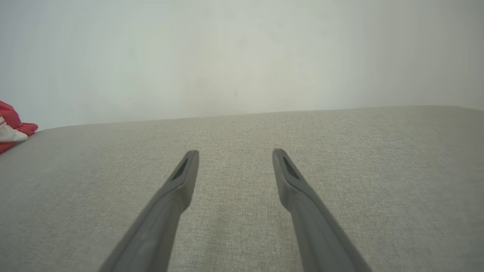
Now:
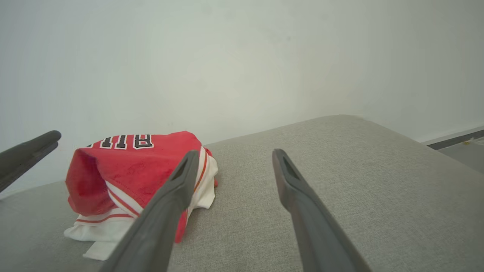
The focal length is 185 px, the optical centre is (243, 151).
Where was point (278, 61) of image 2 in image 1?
[386, 13]
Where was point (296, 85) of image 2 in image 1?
[401, 53]
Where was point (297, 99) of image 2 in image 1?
[396, 74]
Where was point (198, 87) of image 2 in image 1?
[266, 37]
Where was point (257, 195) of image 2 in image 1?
[376, 211]
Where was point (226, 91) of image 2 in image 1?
[301, 47]
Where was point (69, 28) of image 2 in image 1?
out of view
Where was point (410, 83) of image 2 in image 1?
out of view
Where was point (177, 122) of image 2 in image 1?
[230, 80]
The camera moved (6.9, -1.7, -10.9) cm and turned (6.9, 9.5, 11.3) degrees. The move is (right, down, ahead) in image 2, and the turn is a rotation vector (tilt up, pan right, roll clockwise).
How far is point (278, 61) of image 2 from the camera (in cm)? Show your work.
Same point in image 1: (386, 13)
Lens distortion: too large to triangulate
Depth by eye ≈ 54.8 cm
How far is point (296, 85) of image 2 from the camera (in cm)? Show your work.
Same point in image 1: (401, 53)
Lens distortion: too large to triangulate
Depth by eye ≈ 58.0 cm
